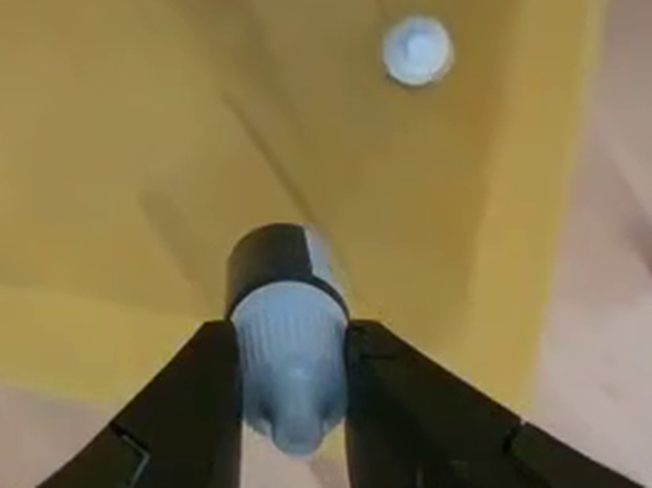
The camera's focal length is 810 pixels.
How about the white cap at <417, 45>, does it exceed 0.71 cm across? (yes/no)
Yes

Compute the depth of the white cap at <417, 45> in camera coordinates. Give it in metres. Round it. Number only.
0.20

